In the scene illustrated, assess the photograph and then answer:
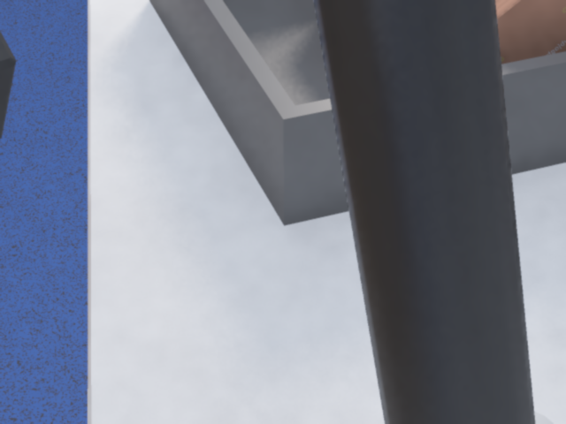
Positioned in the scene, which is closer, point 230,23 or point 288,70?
point 230,23

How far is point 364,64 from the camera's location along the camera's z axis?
1.189 feet

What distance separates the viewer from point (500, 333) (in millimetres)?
408

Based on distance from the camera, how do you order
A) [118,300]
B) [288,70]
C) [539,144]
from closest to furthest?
[118,300], [539,144], [288,70]

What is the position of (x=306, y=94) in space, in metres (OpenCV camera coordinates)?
(0.016, -0.080, 0.916)

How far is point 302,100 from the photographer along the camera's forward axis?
90.9 cm

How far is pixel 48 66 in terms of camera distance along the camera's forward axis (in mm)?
2770

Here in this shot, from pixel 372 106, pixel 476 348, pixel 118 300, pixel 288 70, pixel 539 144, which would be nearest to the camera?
pixel 372 106

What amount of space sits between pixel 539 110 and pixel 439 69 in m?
0.48

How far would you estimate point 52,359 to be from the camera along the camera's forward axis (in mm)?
2072

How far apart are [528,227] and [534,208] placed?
2.0 cm

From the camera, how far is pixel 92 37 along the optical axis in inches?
38.78

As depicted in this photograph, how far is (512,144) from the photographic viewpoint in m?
0.83

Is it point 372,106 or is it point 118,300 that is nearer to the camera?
point 372,106

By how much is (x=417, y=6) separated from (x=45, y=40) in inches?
101.65

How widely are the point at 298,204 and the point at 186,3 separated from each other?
19.7 centimetres

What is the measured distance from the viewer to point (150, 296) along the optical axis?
0.75 m

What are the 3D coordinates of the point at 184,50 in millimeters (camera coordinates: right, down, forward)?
(-69, -113, 954)

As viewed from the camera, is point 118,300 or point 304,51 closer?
point 118,300

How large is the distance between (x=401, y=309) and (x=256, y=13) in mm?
631

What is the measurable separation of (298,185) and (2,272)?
1.53 m

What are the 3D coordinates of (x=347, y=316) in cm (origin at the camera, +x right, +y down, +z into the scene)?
(3.5, 5.7, 73.8)

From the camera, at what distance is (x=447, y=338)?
40.4cm
